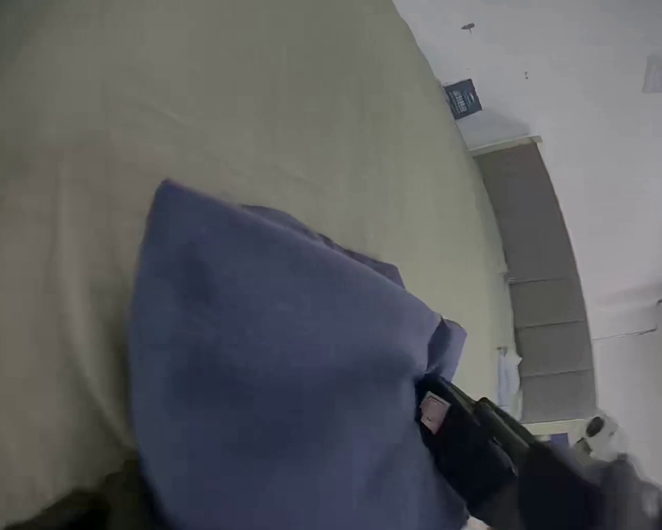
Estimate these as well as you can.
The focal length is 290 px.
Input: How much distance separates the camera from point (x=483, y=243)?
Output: 60.7 cm
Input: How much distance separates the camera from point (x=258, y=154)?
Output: 12.1 cm
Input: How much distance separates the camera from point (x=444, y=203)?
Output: 38.8 cm
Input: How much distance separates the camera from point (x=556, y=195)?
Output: 88.0 cm
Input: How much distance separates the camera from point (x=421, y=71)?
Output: 55.7 cm
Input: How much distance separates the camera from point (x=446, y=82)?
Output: 91.7 cm
